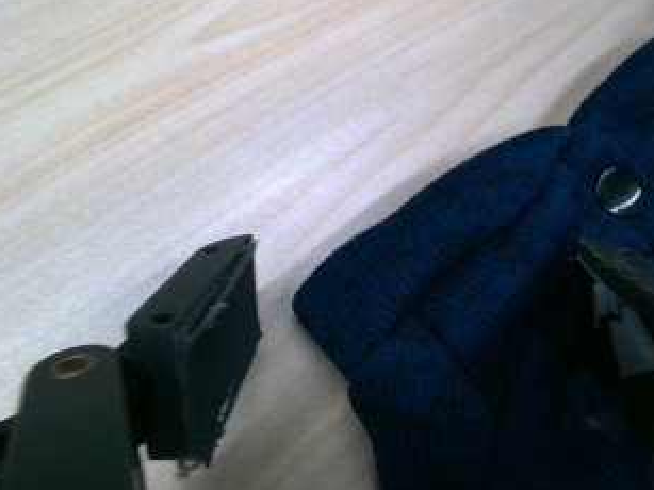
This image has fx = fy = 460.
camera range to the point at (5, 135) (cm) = 12.7
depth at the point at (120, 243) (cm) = 11.9
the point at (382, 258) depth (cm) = 9.8
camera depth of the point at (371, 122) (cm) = 13.6
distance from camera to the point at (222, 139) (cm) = 13.1
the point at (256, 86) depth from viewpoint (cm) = 13.7
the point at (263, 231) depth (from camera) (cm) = 12.3
